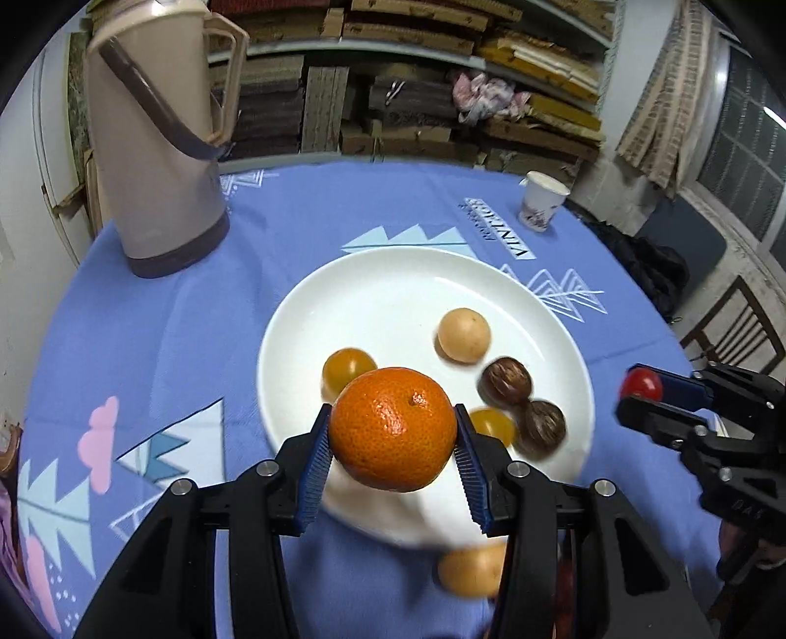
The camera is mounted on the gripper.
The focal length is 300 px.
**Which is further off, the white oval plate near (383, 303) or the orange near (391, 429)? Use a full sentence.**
Of the white oval plate near (383, 303) and the orange near (391, 429), the more remote from the camera is the white oval plate.

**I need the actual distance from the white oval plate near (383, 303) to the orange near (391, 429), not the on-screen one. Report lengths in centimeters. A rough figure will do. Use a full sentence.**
The estimated distance from the orange near (391, 429) to the white oval plate near (383, 303) is 19 cm.

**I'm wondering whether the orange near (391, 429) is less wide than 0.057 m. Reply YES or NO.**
YES

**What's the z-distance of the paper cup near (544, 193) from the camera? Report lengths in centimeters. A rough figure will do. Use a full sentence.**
The paper cup near (544, 193) has a depth from the camera of 38 cm.

